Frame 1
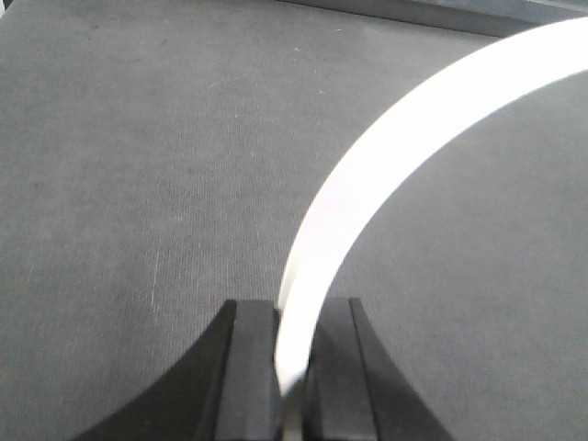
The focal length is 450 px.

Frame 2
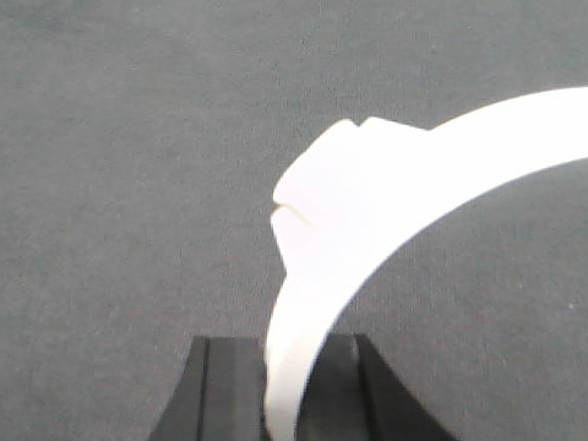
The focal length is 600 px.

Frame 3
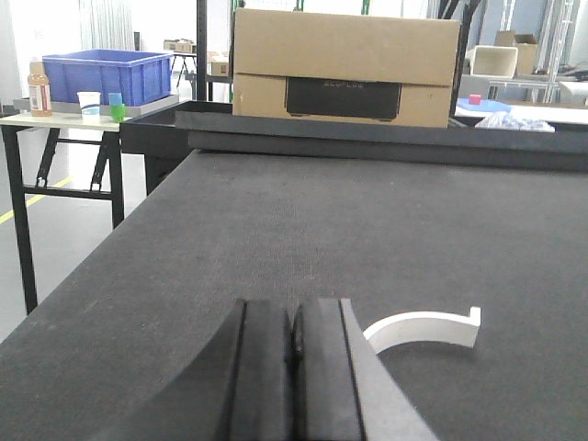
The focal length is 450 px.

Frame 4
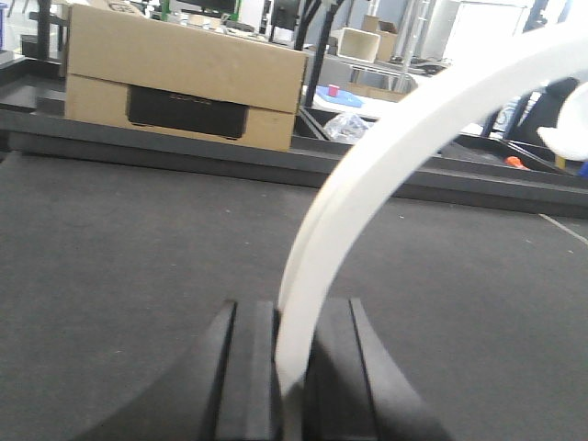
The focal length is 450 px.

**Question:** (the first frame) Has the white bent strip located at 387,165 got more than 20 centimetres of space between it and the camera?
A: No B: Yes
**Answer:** A

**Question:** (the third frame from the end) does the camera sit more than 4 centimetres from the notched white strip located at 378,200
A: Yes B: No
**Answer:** A

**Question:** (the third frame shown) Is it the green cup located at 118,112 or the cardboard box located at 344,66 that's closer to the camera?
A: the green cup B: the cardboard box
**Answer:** B

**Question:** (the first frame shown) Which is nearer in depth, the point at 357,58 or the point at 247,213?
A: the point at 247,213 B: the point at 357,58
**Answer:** A

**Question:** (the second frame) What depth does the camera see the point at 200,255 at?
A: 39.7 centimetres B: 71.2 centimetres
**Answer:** A

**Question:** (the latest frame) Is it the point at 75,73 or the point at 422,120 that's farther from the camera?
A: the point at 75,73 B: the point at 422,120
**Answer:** A

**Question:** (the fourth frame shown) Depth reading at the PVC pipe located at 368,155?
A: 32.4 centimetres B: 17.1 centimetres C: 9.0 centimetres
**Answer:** C

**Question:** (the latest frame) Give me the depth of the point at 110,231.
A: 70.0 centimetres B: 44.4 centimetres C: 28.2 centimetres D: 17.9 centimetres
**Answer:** A

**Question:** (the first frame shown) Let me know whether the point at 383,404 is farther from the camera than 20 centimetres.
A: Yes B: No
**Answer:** B

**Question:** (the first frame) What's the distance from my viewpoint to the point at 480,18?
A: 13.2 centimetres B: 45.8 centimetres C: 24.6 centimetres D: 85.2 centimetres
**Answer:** D

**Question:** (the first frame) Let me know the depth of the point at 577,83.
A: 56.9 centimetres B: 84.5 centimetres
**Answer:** B

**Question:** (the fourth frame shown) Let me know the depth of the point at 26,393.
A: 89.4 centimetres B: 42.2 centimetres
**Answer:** B

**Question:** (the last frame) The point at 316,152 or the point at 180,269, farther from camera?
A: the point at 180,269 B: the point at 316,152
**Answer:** B

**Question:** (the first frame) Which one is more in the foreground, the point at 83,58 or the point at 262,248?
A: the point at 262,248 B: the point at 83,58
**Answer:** A

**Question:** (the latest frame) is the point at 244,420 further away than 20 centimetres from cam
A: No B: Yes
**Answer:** A

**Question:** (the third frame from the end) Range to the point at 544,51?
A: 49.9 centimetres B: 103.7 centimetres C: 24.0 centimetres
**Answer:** A

